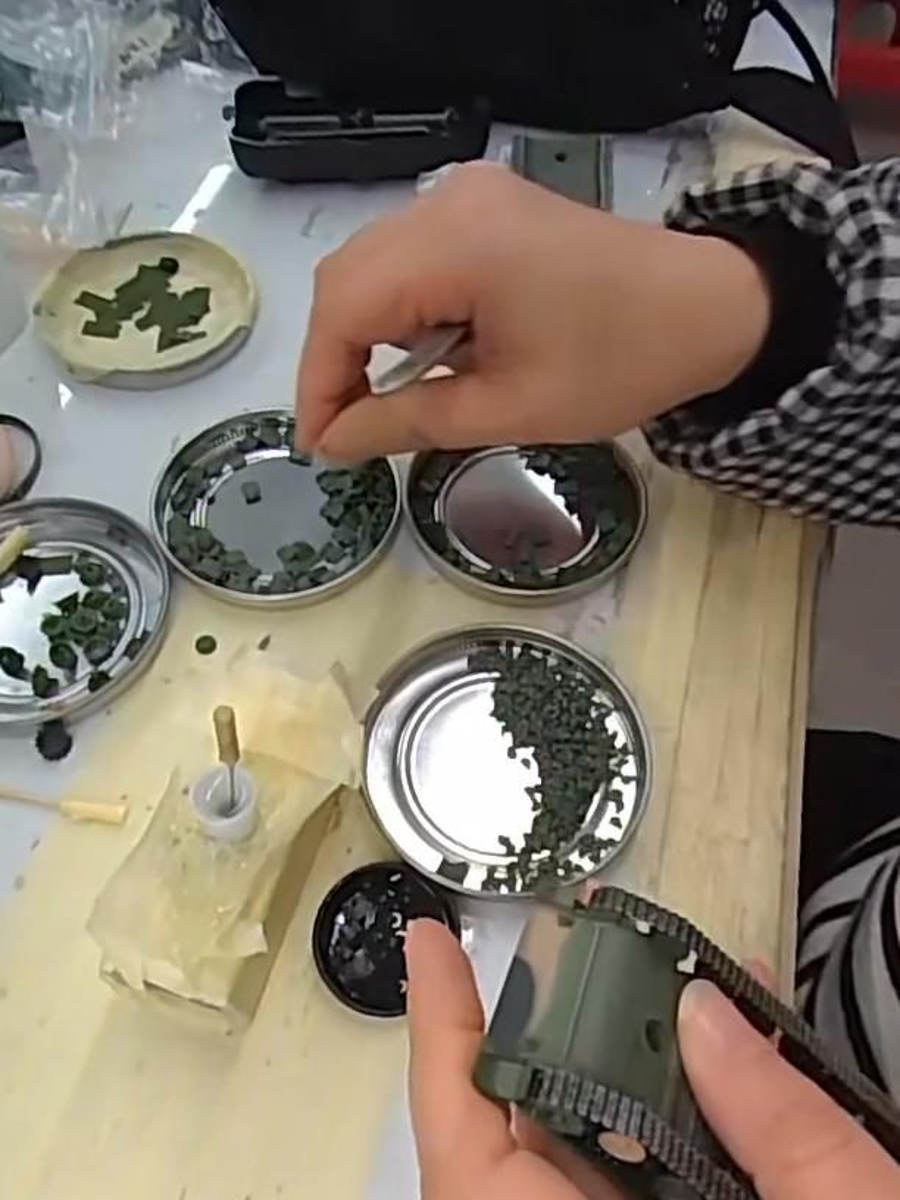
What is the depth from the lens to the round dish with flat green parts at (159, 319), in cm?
34.7
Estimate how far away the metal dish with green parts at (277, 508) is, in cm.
29.5
